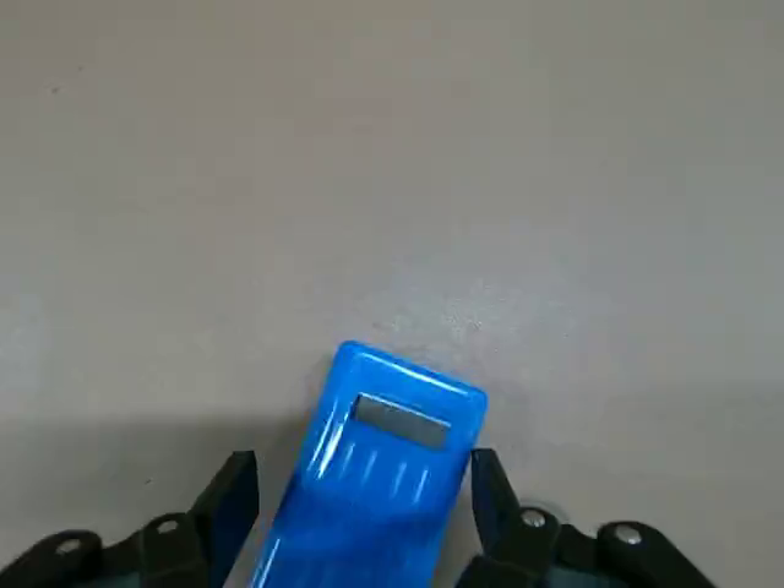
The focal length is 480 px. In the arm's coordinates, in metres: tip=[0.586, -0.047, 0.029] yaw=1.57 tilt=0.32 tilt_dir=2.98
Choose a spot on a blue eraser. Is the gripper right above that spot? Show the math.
Blue eraser: at (374, 472)
Where the gripper would land: (367, 462)
Gap right in the picture ≈ 0.002 m
Gap up in the picture ≈ -0.001 m
Picture right, in the arm's axes = (cos(yaw), sin(yaw)) = (cos(1.57), sin(1.57)) = (0.001, 1.000)
Picture up, in the arm's axes = (-sin(yaw), cos(yaw)) = (-1.000, 0.001)
Move = gap right · picture right + gap up · picture up = 0.002 · (0.001, 1.000) + (-0.001) · (-1.000, 0.001) = (0.001, 0.002) m
Goal = tip + move = (0.586, -0.047) + (0.001, 0.002) = (0.587, -0.045) m
Distance to move = √(0.001² + 0.002²) = 0.002 m
Lined up (within 0.02 m)? 0.002 < 0.02, so yes
